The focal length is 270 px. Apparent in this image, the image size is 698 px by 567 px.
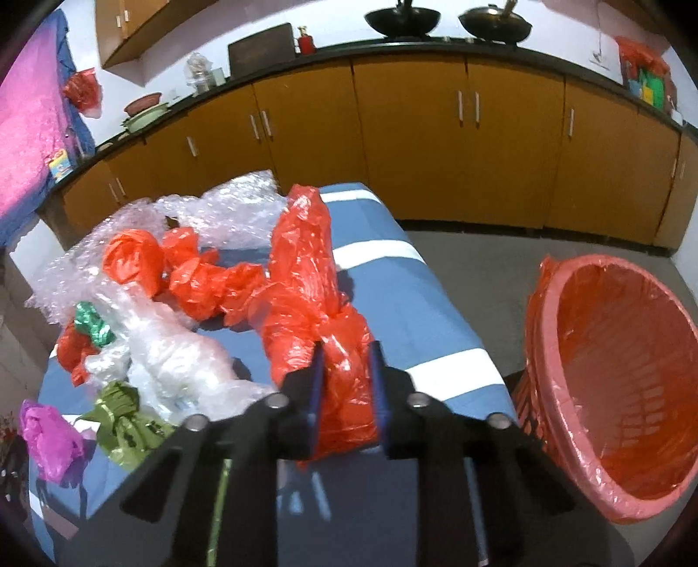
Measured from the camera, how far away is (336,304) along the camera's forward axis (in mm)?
136

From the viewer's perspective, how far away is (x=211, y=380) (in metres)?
0.130

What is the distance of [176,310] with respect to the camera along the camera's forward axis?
0.611 feet

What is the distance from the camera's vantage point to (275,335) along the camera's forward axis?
0.128 meters

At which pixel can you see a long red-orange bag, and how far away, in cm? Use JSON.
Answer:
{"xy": [306, 279], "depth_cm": 14.0}

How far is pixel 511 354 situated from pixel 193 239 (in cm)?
78.0

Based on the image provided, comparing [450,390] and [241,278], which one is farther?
[241,278]

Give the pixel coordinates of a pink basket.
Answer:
[611,393]

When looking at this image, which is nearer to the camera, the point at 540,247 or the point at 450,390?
the point at 450,390

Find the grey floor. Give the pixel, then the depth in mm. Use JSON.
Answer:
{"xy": [471, 257], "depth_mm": 944}

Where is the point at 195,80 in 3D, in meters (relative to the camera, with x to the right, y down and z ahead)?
(-0.866, -1.162, 1.004)

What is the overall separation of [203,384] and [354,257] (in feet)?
0.537

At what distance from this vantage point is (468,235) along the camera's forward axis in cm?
103.6

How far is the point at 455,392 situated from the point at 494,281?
83.8cm

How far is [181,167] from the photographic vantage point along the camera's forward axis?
1.073 m

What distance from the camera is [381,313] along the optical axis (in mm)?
193

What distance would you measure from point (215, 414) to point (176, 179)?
1456 millimetres

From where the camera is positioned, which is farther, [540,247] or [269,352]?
[540,247]

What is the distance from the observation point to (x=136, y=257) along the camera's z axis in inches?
6.47

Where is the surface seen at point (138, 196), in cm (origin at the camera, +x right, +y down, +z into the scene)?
(-109.0, -46.2, 103.2)
